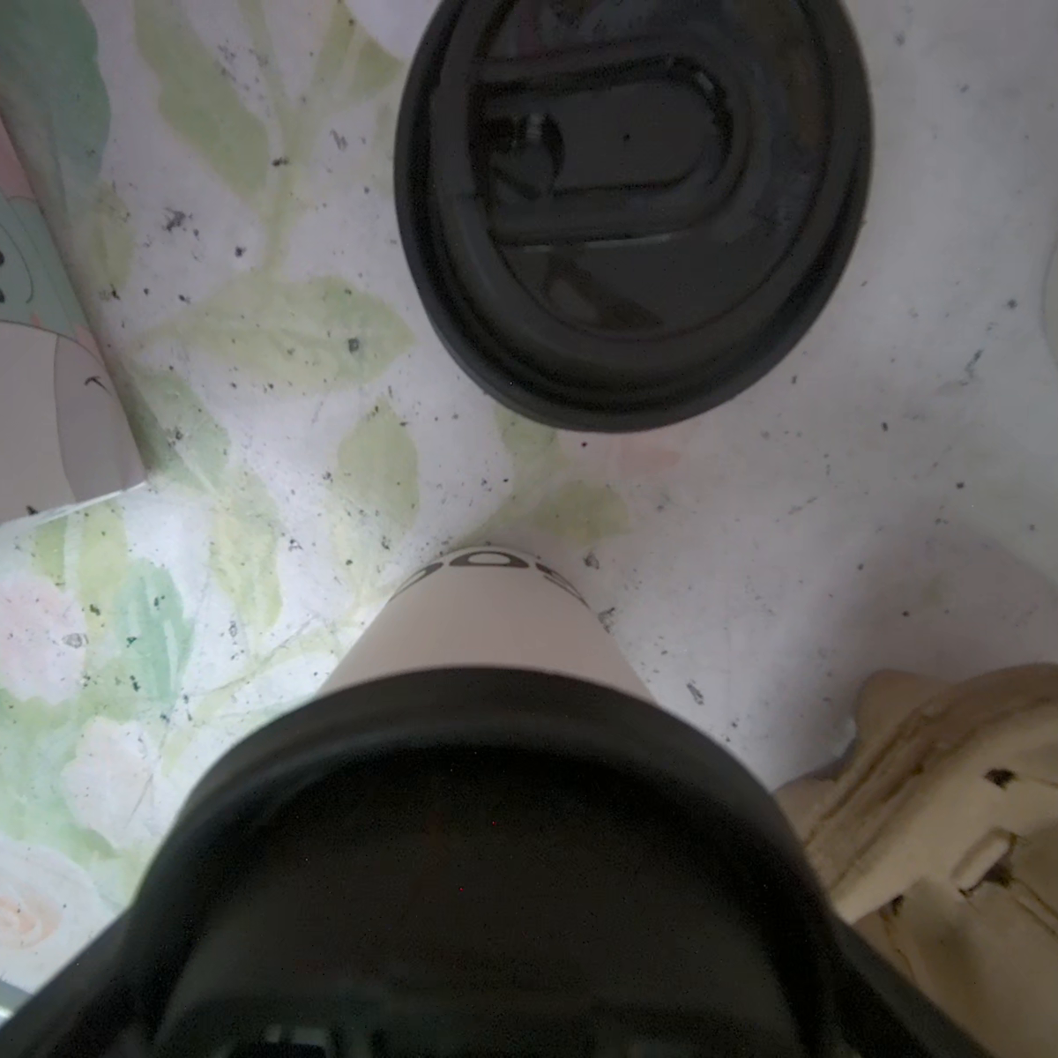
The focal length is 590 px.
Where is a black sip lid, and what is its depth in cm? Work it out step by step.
Position in the image: (630, 163)
Endpoints: (398, 215), (860, 215)
Apparent size = 860 - 398 = 462 px
True size ≈ 8.5 cm
Depth = focal length · true size / apparent size = 590 · 8.5 / 462 = 10.9 cm
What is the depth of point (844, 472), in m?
0.164
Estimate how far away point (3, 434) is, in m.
0.122
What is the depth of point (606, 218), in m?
0.102
